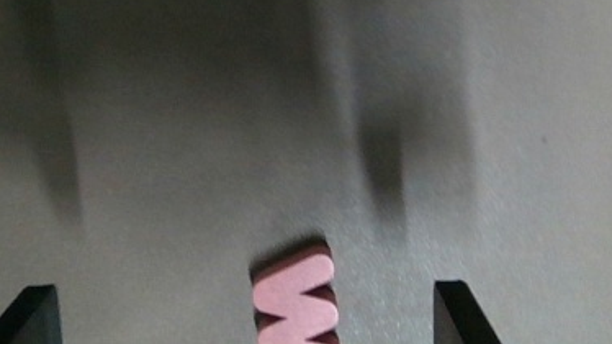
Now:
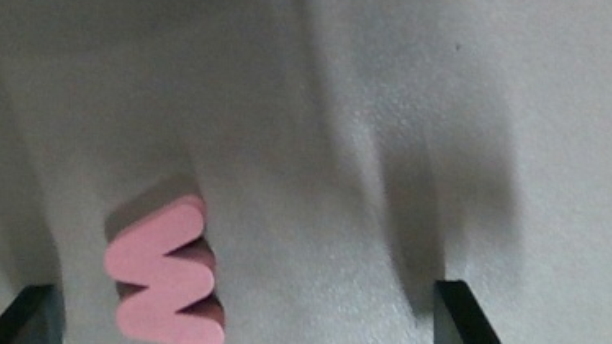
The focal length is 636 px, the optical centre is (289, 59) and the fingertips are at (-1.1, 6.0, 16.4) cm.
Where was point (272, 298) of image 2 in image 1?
[379, 334]
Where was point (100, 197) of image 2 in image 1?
[248, 243]
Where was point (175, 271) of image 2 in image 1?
[309, 307]
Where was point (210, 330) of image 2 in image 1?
out of view
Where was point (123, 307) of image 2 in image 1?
[264, 332]
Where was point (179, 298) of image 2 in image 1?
[309, 329]
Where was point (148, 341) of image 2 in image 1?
out of view
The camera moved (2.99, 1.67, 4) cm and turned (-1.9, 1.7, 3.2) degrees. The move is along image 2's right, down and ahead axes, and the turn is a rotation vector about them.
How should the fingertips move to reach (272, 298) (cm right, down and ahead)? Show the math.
Match in image 1: (379, 334)
Lens distortion: small
With the camera's turn undone = (379, 334) rotated by (1.9, -1.7, -3.2) degrees = (373, 303)
Parallax in x = 373 - 272 = 101 px
Pixels from centre = 373 - 289 = 84 px
Depth = (focal length * move right - pixels from centre * move ahead) / parallax = (636 * 2.99 - 84 * 4) / 101 = (1901.64 - 336) / 101 = 1565.64 / 101 = 15.5 cm
Right of the camera = (x - centre x) * depth / focal length = (272 - 289) * 15.5 / 636 = -0.4 cm
Down from the camera = (y - centre y) * depth / focal length = (298 - 59) * 15.5 / 636 = 5.8 cm
From the fingertips = (right, down, depth) - fingertips = (-0.4, 5.8, 15.5) - (-1.1, 6.0, 16.4) = (0.7, -0.2, -0.9) cm
Between the fingers? yes
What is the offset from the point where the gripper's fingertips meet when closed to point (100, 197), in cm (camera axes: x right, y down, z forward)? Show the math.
Match in image 1: (248, 243)
Lens distortion: small
With the camera's turn undone = (248, 243) rotated by (1.9, -1.7, -3.2) degrees = (239, 223)
Parallax in x = 239 - 100 = 139 px
Pixels from centre = 239 - 289 = -50 px
Depth = (focal length * move right - pixels from centre * move ahead) / parallax = (636 * 2.99 - (-50) * 4) / 139 = (1901.64 - (-200)) / 139 = 2101.64 / 139 = 15.1 cm
Right of the camera = (x - centre x) * depth / focal length = (100 - 289) * 15.1 / 636 = -4.5 cm
Down from the camera = (y - centre y) * depth / focal length = (197 - 59) * 15.1 / 636 = 3.3 cm
From the fingertips = (right, down, depth) - fingertips = (-4.5, 3.3, 15.1) - (-1.1, 6.0, 16.4) = (-3.4, -2.7, -1.3) cm
Between the fingers? no
